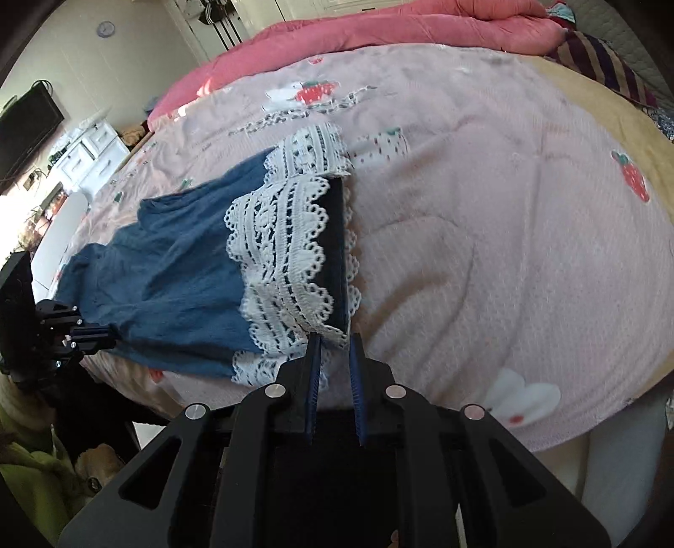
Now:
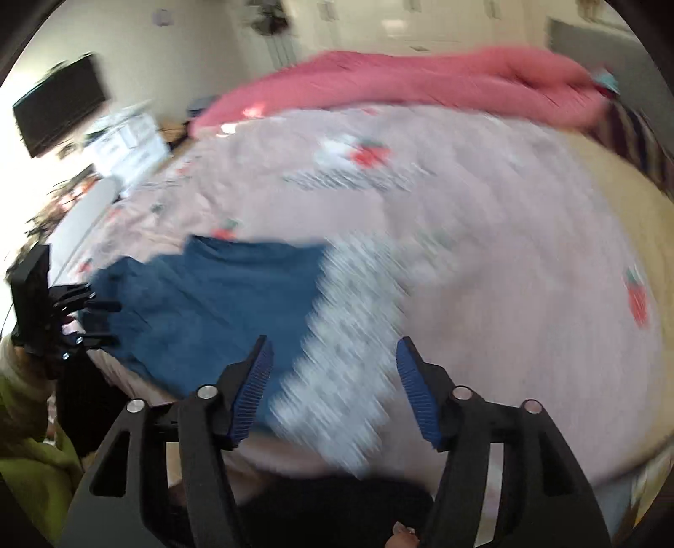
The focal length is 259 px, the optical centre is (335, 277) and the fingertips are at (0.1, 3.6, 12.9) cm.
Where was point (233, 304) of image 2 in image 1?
[180, 237]
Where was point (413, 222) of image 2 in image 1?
[358, 127]
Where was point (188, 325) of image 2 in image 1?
[143, 278]
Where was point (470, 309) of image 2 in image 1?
[431, 184]
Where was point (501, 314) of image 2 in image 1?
[471, 185]
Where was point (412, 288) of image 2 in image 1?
[360, 172]
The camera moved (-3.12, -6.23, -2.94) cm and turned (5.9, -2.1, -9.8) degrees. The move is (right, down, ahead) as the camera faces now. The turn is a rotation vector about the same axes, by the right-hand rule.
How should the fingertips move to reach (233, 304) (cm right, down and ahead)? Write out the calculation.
Same point in image 1: (180, 237)
Lens distortion: too large to triangulate
Estimated depth ~ 26.1 cm
Right of the camera ~ -10.9 cm
Down from the camera ~ 2.8 cm
From the fingertips = (right, down, depth) - fingertips = (-10.9, 2.8, 26.1) - (0.1, 3.6, 12.9) = (-11.0, -0.8, 13.2) cm
Between the fingers? no
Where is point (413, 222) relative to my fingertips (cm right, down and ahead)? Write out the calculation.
Same point in image 1: (358, 127)
Lens distortion: too large to triangulate
Estimated depth ~ 28.1 cm
Right of the camera ~ 9.0 cm
Down from the camera ~ -6.3 cm
From the fingertips = (right, down, depth) - fingertips = (9.0, -6.3, 28.1) - (0.1, 3.6, 12.9) = (8.9, -9.9, 15.2) cm
Between the fingers? no
